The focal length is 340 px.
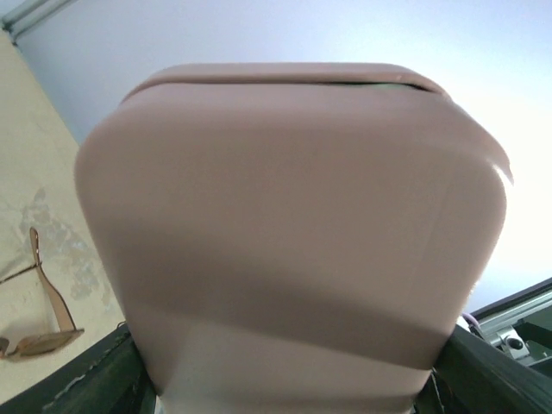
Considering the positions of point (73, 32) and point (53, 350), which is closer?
point (53, 350)

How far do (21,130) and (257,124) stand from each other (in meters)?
0.612

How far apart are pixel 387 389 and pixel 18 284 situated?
449 mm

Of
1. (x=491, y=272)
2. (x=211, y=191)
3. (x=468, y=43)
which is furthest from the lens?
(x=491, y=272)

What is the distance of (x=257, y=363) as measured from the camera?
2.95 inches

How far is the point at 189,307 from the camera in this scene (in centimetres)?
6.7

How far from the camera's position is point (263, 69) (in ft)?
0.197

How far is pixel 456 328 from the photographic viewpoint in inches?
2.90

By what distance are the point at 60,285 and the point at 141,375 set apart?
437 mm

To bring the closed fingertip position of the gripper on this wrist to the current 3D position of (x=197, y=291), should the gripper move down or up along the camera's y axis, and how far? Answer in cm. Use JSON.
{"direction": "up", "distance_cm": 1.8}

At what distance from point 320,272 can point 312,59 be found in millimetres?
688

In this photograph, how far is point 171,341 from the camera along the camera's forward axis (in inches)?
2.86

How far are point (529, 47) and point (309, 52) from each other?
436 millimetres

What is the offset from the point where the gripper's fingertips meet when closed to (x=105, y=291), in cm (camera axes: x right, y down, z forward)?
(-26.2, 9.3, 41.2)

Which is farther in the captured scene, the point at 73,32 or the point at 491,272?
the point at 491,272

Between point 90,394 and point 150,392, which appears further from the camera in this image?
point 150,392

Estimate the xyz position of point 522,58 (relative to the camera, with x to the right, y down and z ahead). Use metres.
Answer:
(0.489, -0.299, 0.665)

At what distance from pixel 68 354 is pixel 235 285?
44.3 centimetres

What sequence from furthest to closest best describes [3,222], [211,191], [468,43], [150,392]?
1. [468,43]
2. [3,222]
3. [150,392]
4. [211,191]

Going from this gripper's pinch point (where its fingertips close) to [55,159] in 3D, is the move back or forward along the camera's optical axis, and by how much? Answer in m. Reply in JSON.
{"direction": "forward", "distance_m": 0.455}

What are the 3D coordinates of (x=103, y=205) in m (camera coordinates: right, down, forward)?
(-0.028, 0.000, 0.055)

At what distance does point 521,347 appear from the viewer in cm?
72.5

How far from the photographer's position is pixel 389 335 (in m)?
0.067

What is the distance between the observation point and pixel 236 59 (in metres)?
0.673

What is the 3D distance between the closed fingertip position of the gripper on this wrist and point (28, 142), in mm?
579

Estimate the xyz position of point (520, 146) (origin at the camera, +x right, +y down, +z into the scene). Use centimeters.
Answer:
(51.1, -13.0, 70.1)

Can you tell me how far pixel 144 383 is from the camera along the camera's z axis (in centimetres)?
8.5
